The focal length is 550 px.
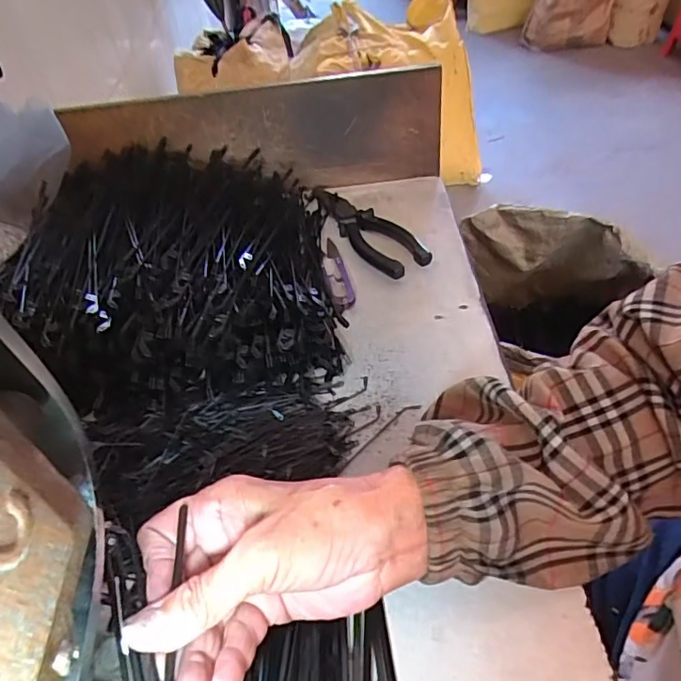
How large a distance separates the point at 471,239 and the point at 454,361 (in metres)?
0.484

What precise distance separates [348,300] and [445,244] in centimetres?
11.7

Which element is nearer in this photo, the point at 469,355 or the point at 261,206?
the point at 469,355

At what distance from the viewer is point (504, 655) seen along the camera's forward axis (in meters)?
0.271

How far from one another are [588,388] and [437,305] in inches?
7.19

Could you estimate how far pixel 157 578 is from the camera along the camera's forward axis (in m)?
0.247

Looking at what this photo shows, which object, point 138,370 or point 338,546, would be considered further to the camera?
point 138,370

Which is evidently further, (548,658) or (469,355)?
(469,355)

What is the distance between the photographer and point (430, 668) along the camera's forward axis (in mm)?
271

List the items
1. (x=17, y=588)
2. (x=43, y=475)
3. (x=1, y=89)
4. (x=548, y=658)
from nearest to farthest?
(x=17, y=588)
(x=43, y=475)
(x=548, y=658)
(x=1, y=89)

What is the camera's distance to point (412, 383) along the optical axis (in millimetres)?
399

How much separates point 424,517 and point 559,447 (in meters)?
0.073

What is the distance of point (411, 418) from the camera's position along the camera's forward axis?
0.377 m

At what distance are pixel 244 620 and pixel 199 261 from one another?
273 mm

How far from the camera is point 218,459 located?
355 mm

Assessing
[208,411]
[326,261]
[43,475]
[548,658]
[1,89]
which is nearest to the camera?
[43,475]

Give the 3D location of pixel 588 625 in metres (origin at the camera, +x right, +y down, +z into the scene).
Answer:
(0.126, 0.145, 0.274)

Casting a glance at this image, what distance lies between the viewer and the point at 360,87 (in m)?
0.540

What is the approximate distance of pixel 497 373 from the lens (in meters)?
0.394

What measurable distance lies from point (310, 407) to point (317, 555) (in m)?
0.159

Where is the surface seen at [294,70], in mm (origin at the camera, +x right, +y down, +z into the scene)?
(-169, -1005, 2036)

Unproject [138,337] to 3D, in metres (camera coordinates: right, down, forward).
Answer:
(-0.143, -0.002, 0.392)

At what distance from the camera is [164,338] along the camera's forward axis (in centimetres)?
38.8
